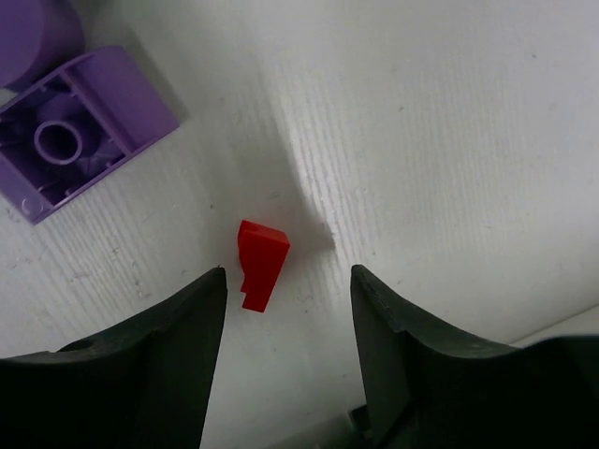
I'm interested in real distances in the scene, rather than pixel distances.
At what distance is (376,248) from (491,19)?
4.18 inches

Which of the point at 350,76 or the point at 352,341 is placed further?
the point at 352,341

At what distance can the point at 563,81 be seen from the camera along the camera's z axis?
6.45 inches

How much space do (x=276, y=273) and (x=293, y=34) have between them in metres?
0.091

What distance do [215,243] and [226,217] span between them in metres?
0.012

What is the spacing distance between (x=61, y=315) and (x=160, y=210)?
0.062 meters

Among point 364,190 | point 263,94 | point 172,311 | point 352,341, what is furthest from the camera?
point 352,341

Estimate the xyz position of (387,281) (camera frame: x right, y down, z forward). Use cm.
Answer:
(4.1, 2.6, 17.7)

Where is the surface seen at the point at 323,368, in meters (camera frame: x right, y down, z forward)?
(0.011, 0.071, 0.186)

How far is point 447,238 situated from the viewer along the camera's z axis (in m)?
0.177

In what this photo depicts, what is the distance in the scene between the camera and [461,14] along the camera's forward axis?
0.146 metres

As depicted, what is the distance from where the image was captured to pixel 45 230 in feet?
0.460

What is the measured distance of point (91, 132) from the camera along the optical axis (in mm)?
118

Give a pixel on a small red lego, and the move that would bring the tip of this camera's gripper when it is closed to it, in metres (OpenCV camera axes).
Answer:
(260,263), offset (-0.011, -0.005, -0.002)

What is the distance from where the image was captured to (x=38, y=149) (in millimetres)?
112

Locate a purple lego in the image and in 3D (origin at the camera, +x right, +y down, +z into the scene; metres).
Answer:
(76, 140), at (-0.073, -0.028, 0.119)

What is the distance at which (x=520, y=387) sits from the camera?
41 mm

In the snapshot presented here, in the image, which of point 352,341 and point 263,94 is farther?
point 352,341

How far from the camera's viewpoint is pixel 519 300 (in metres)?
0.198
